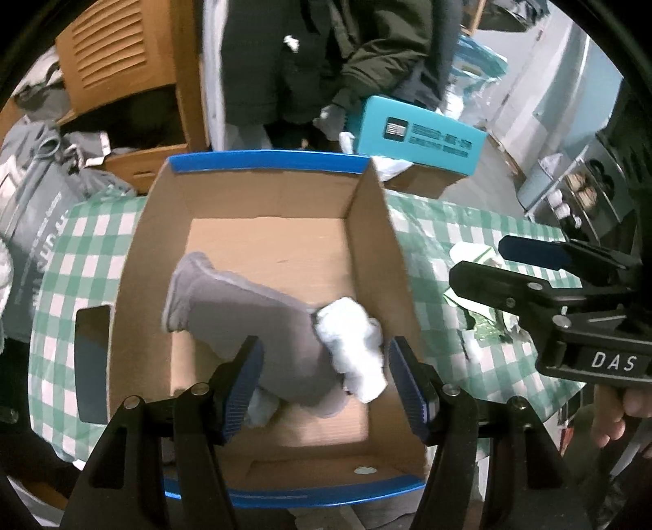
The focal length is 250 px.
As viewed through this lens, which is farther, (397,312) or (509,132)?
(509,132)

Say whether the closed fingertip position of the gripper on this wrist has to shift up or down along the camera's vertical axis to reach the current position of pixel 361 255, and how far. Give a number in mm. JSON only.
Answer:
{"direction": "up", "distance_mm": 56}

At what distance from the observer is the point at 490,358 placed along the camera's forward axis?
0.286 meters

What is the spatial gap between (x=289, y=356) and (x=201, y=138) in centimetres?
69.3

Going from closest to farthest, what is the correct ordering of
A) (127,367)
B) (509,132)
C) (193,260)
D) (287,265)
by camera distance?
(127,367), (193,260), (287,265), (509,132)

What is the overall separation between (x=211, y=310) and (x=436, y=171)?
0.600 meters

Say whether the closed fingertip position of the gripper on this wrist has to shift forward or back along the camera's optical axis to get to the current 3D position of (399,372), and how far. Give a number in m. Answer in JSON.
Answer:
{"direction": "back", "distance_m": 0.033}

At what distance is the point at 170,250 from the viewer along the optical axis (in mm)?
240

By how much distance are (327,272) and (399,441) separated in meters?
0.200

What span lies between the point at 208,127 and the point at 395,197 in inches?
22.62

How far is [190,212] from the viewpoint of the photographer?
0.954ft

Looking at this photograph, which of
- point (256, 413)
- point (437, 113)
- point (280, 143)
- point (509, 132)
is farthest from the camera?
point (509, 132)

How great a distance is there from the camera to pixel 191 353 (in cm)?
23.2

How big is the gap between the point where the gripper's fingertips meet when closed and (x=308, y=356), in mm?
87

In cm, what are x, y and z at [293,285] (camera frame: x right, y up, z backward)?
(-3.5, -1.3, -28.5)

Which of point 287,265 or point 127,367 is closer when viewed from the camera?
point 127,367

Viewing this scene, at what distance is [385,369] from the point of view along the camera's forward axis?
0.673ft

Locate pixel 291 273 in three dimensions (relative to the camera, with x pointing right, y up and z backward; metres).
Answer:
(-0.039, 0.002, -0.291)

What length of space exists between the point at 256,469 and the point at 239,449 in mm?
36

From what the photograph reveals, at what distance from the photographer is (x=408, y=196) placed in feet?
1.177

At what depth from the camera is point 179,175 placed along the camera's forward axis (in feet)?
0.756

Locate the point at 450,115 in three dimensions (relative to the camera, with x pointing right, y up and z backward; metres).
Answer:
(0.309, 0.391, -0.463)

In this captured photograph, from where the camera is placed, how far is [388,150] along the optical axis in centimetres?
48.1

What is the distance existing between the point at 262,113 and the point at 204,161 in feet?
0.975

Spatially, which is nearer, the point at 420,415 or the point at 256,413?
the point at 420,415

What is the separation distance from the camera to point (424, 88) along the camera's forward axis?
1.353 feet

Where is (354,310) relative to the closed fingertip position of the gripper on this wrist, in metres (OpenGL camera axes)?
(0.026, 0.005, -0.081)
